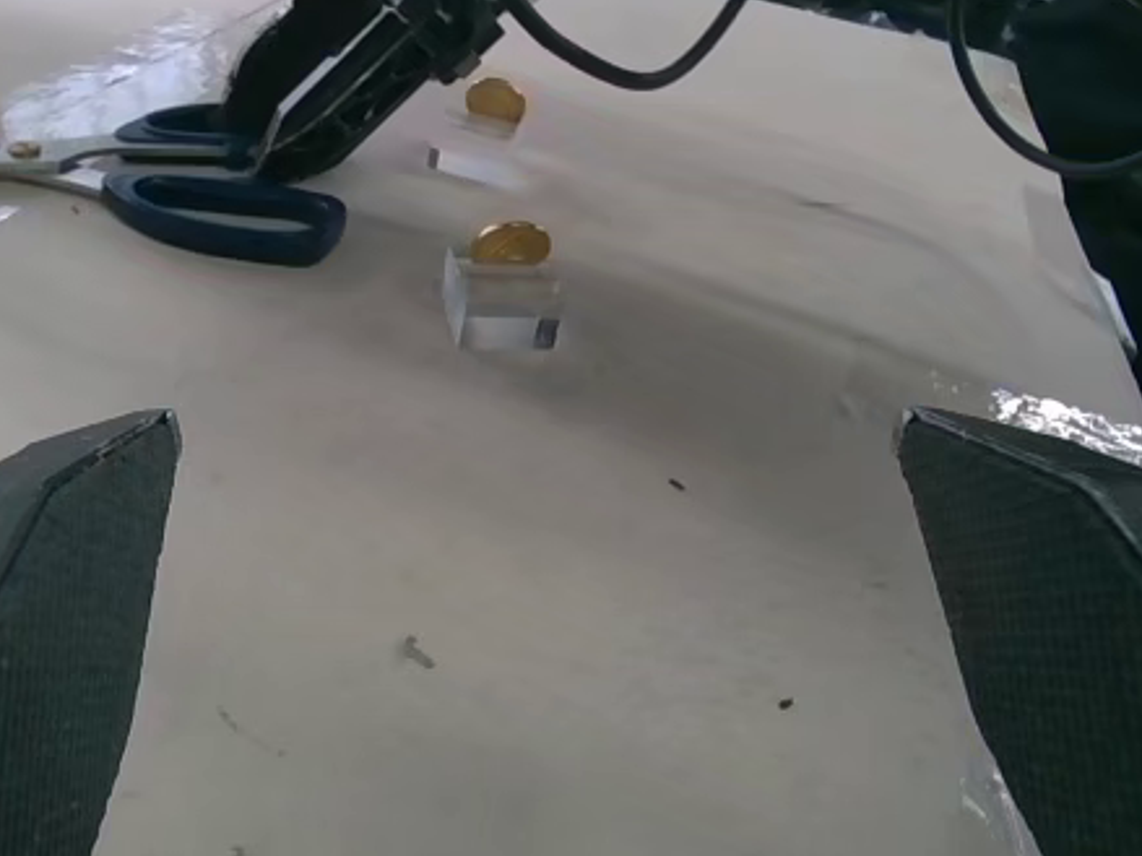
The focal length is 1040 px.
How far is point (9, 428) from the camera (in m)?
0.23
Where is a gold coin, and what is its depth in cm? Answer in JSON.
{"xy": [505, 240], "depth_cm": 28.8}
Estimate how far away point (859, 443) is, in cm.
27.5
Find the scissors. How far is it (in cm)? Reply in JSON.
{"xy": [159, 206], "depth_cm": 32.7}
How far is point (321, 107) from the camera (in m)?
0.33
